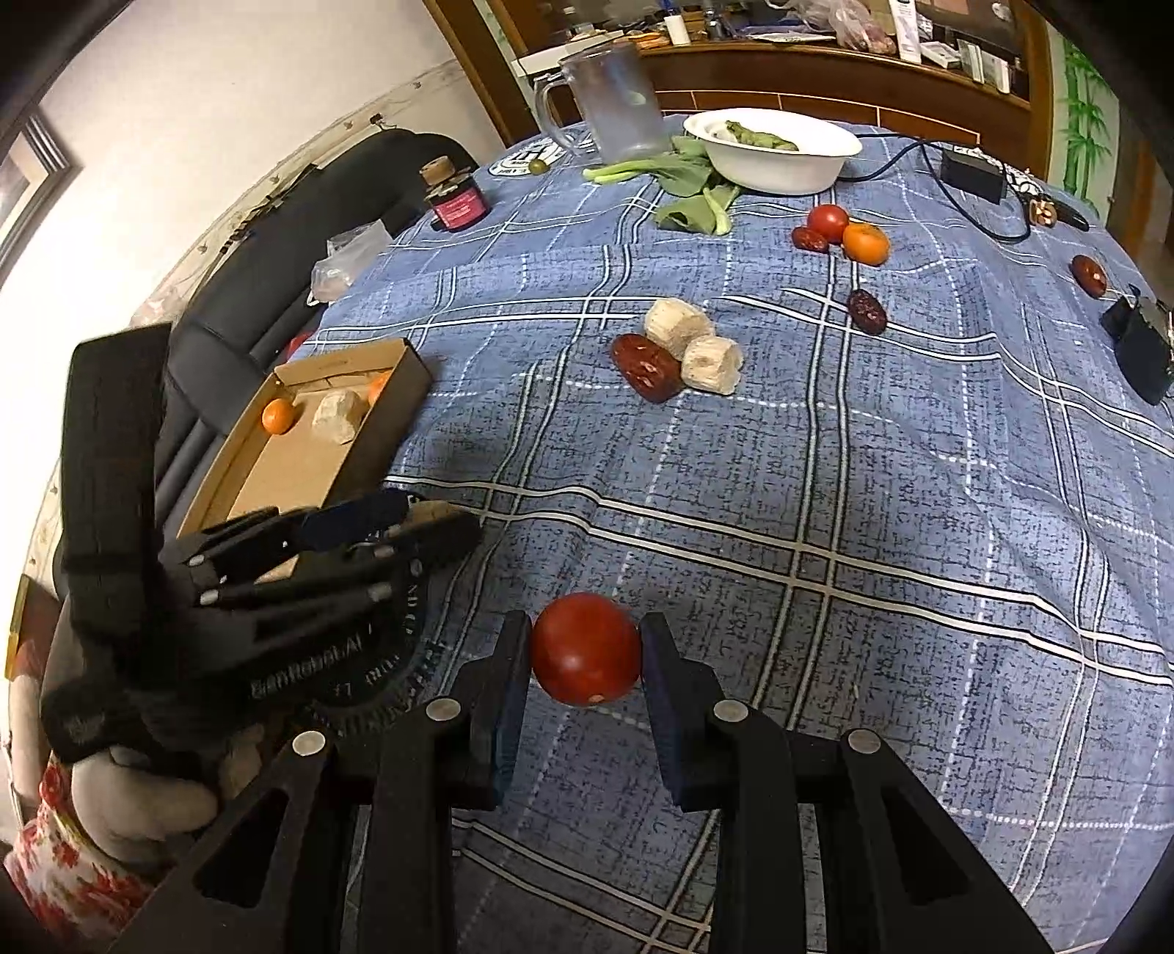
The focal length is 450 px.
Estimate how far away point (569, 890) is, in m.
0.130
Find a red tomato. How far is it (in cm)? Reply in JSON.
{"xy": [585, 648], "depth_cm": 10.8}
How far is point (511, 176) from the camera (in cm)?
47.1
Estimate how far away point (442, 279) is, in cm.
35.1
